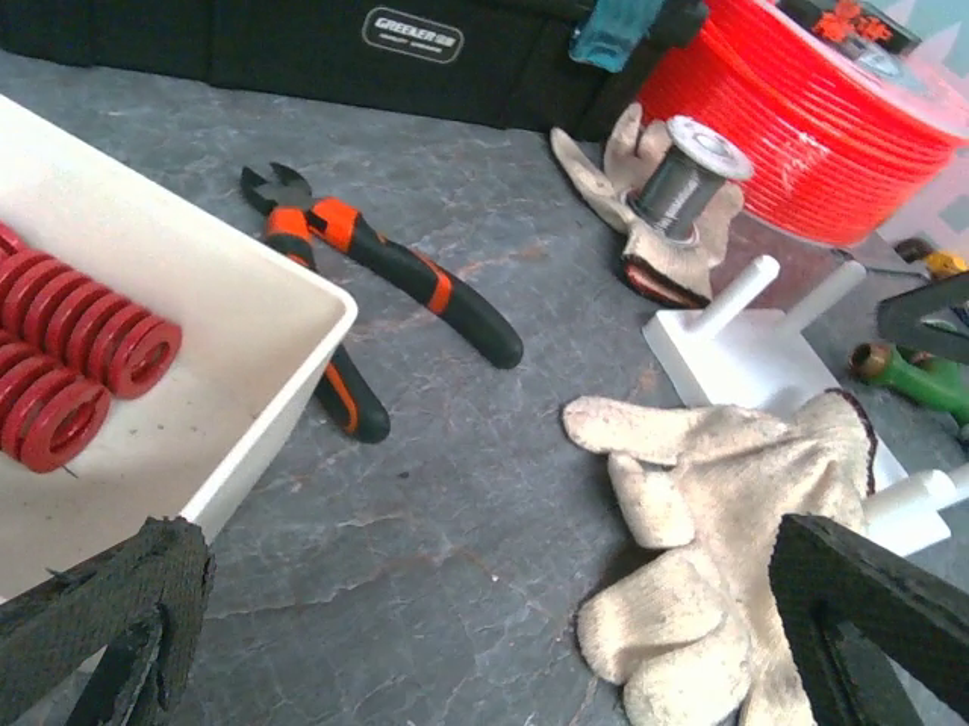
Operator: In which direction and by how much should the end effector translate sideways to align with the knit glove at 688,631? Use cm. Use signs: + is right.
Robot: +6.9
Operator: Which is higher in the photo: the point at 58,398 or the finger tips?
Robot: the point at 58,398
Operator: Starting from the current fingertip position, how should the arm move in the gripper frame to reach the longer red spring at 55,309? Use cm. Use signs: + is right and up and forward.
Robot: -14.0, +0.9, +10.1
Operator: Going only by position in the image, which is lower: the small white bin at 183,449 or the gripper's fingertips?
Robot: the gripper's fingertips
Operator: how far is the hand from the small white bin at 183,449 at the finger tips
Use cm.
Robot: 14.9
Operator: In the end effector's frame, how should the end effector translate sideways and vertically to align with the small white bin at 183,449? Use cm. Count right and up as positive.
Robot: -10.7, -3.9
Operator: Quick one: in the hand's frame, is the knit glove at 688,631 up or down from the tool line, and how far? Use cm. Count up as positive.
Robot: -10.7
